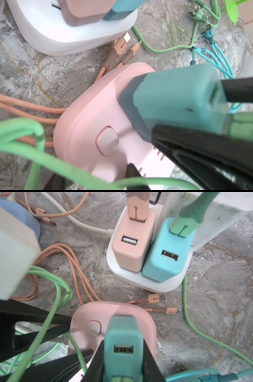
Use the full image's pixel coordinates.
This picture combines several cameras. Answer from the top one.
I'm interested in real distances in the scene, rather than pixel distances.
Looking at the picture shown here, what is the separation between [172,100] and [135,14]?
8.5 cm

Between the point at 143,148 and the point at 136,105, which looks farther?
the point at 143,148

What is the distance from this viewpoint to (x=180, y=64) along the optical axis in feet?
0.726

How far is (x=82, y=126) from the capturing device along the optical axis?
3.05 inches

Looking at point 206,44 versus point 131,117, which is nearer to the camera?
point 131,117

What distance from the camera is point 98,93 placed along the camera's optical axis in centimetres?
8.6

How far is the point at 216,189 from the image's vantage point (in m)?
0.076

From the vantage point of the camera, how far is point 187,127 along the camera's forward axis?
0.239 ft

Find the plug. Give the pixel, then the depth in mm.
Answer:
(175, 98), 67 mm

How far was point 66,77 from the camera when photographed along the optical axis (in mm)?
107

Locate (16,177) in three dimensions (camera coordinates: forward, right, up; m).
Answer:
(0.080, -0.073, -0.051)

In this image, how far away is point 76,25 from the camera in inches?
3.08

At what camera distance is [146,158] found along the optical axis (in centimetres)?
11.1

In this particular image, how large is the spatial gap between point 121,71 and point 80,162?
0.060 m

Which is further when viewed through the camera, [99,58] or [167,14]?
[167,14]

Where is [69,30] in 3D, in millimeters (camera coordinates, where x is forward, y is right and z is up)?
(80, -35, 38)

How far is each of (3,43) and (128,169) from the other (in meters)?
0.115

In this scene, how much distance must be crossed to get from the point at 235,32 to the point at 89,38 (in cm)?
41.5

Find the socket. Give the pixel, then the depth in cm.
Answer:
(93, 120), 8.2 cm
